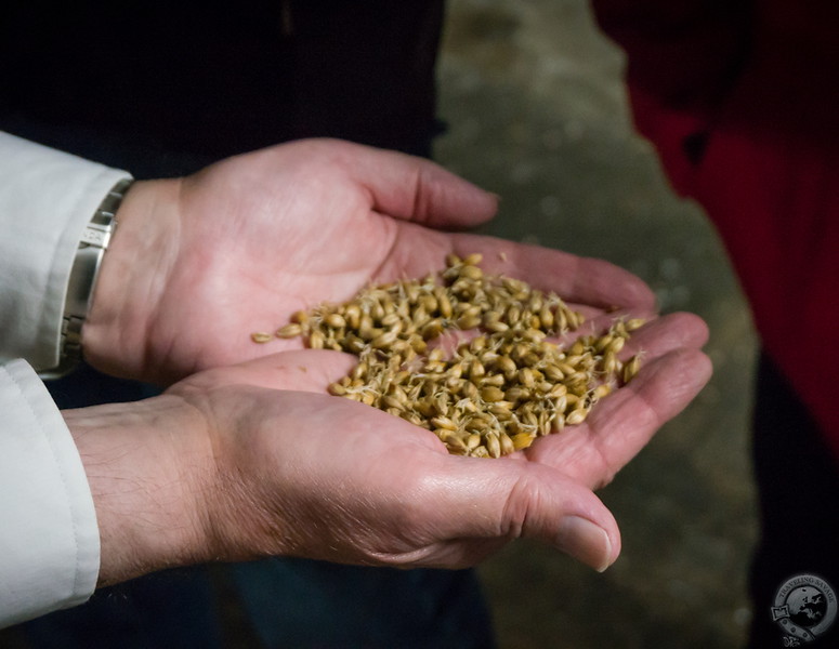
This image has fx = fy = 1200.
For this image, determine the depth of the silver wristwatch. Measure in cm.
37 cm.
